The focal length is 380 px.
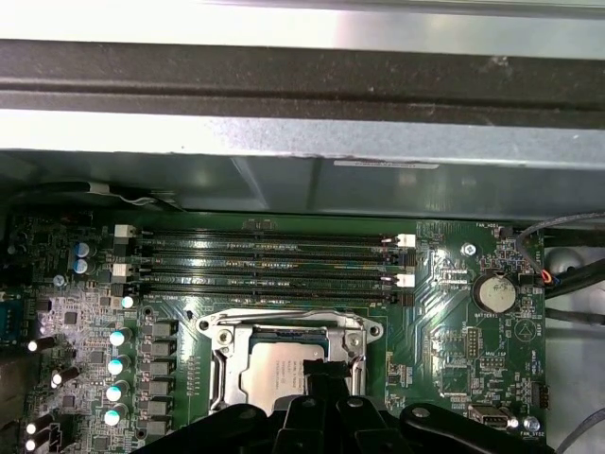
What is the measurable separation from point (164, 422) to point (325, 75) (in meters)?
0.201

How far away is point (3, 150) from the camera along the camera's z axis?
0.211 ft

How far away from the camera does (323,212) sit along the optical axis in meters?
0.196

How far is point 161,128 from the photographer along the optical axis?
0.062 meters

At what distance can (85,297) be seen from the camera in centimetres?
20.7

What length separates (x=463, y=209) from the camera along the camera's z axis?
0.590 ft

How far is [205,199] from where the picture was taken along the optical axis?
18.7cm

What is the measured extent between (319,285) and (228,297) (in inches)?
1.99

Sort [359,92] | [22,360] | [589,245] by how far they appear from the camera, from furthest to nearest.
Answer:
[589,245], [22,360], [359,92]

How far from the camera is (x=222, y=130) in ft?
0.205

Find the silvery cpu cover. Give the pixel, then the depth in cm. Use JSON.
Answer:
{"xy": [223, 355], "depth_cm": 20.2}

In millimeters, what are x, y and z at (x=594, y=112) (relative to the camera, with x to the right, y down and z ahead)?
(50, -20, 63)

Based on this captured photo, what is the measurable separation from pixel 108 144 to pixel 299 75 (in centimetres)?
3.4

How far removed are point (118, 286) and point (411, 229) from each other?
0.159 m

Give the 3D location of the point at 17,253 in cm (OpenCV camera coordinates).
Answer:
(-15.8, 1.2, 20.5)

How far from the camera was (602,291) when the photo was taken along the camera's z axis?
0.744ft

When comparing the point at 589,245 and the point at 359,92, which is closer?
the point at 359,92

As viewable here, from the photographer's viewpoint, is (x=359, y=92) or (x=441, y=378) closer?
(x=359, y=92)

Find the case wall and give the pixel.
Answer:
[302, 180]
